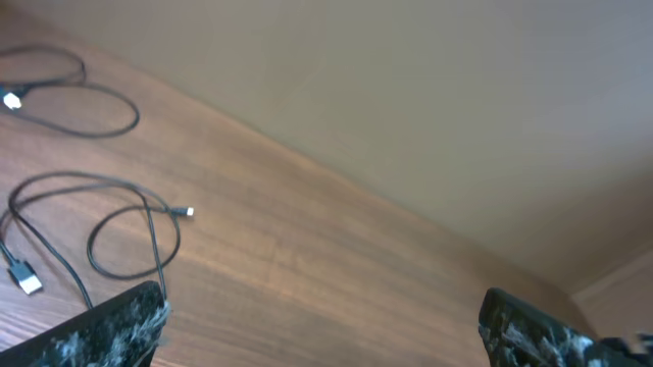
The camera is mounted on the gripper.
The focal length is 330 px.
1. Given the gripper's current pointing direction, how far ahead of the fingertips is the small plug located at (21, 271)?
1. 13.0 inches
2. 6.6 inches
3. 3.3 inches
2. 6.6 inches
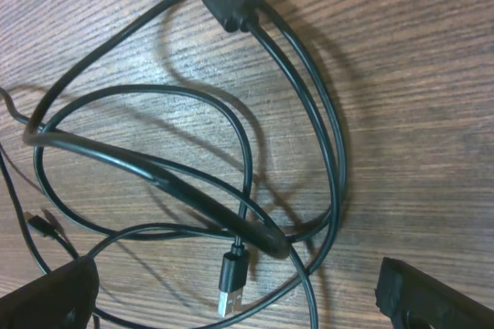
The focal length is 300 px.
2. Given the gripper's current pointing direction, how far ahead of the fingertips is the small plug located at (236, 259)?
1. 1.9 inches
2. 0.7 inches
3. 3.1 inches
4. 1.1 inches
4. 1.1 inches
